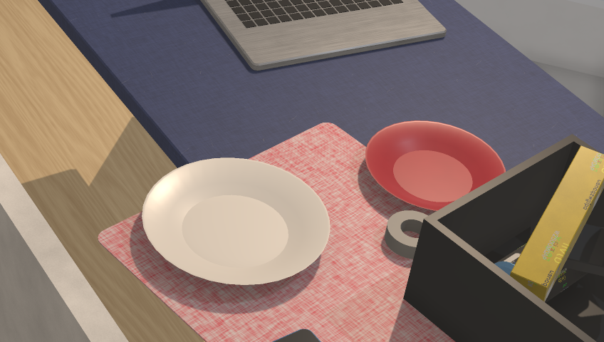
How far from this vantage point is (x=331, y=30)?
1671mm

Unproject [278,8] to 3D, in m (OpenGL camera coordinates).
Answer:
(-0.035, 0.238, -1.696)

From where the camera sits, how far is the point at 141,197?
2.565 metres

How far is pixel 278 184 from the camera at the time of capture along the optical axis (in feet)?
4.530

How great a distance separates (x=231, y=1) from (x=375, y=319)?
0.632m

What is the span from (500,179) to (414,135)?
24.0 centimetres

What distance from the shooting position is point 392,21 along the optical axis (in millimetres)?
1711

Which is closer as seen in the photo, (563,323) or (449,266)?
(563,323)

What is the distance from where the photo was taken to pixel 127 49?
1590 mm

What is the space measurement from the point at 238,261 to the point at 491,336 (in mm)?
291

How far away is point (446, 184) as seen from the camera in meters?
1.439

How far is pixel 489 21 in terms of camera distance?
2566 mm

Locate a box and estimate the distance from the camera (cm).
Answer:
(560, 224), 120.8 cm

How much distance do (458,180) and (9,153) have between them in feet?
4.786

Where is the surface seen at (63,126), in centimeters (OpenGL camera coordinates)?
(-56.4, 10.5, -272.3)

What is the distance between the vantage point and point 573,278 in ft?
4.206

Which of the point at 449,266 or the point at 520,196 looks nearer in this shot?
the point at 449,266
